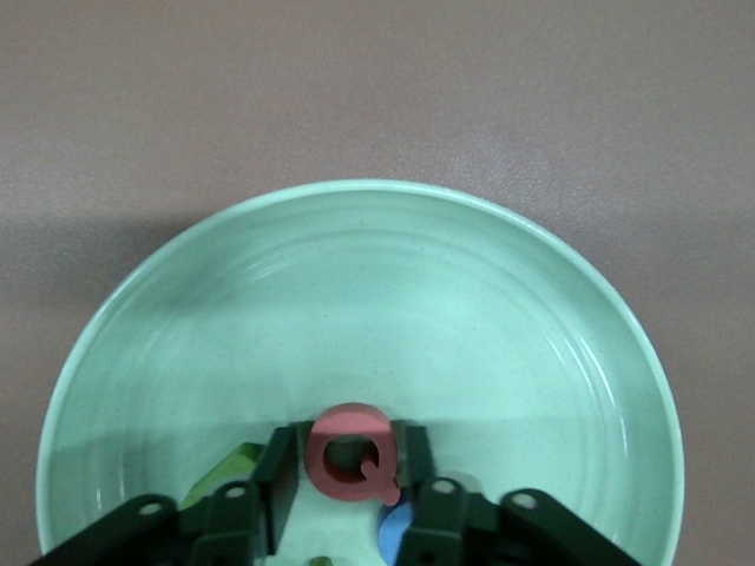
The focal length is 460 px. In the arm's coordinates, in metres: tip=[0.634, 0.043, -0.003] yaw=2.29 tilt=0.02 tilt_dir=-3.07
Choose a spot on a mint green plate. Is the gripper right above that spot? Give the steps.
Mint green plate: pixel (409, 300)
Going straight down, the gripper lands at: (350, 450)
Gap right in the image ≈ 0.021 m
Gap up in the image ≈ 0.055 m
Image right, in the arm's axes = (cos(yaw), sin(yaw)) = (cos(2.29), sin(2.29)) = (-0.659, 0.752)
Image up, in the arm's axes = (-sin(yaw), cos(yaw)) = (-0.752, -0.659)
Move = gap right × image right + gap up × image up = 0.021 × (-0.659, 0.752) + 0.055 × (-0.752, -0.659) = (-0.055, -0.020) m
Goal = tip + move = (0.634, 0.043) + (-0.055, -0.020) = (0.579, 0.023) m
Length of the move = √((-0.055)² + (-0.020)²) = 0.059 m
Lined up (within 0.02 m)? 0.059 ≥ 0.02, so no
